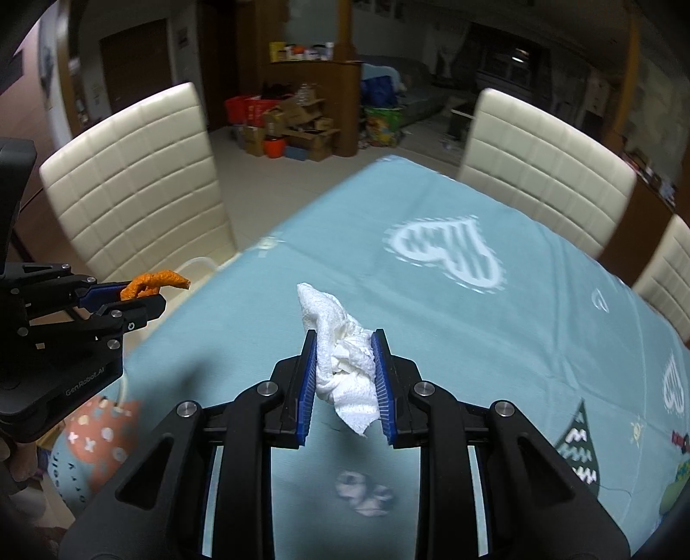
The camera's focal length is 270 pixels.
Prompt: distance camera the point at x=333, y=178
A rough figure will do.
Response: Approx. 191 centimeters.

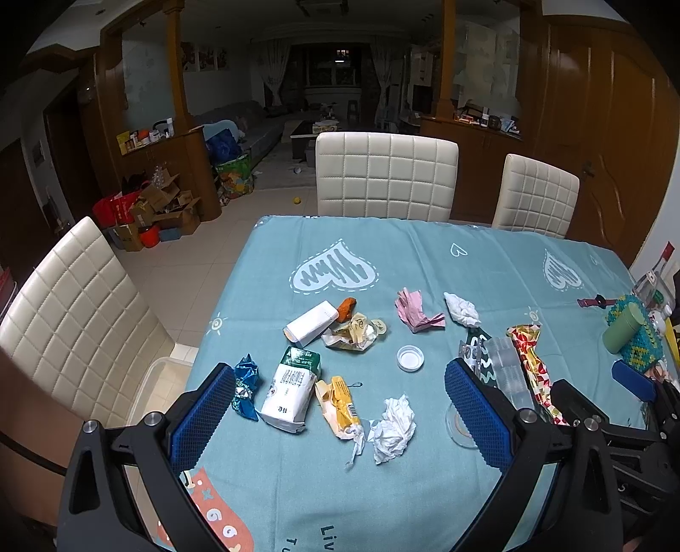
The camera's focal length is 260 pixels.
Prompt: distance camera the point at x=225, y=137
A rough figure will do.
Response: Approx. 218 centimeters.

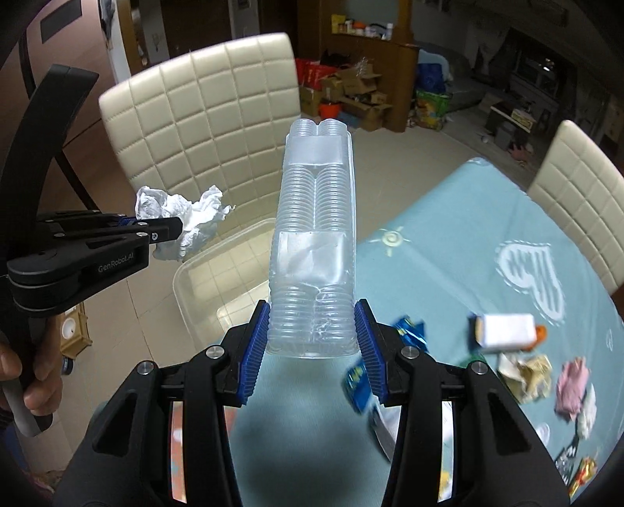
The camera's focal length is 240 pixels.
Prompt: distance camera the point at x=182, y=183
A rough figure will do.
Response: Approx. 43 centimeters.

